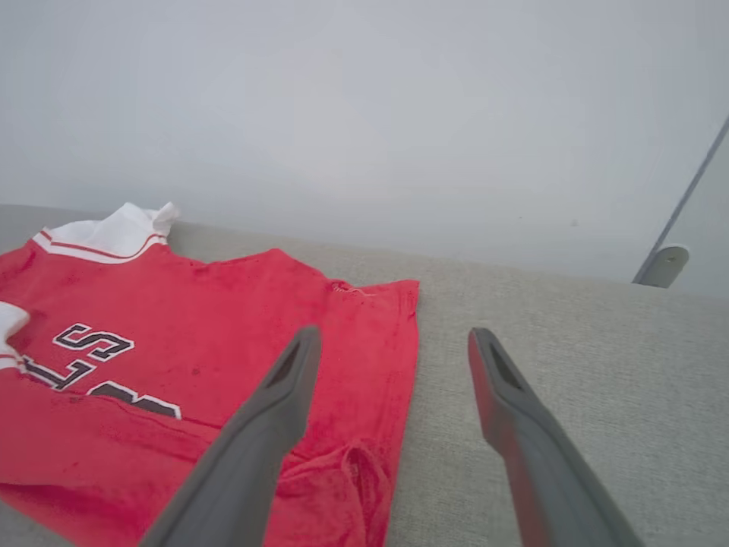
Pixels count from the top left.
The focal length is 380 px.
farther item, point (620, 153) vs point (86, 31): Point (86, 31).
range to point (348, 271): 14.0 inches.
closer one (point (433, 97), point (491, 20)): Point (491, 20).
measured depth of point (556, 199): 17.1 inches.
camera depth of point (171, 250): 15.7 inches.
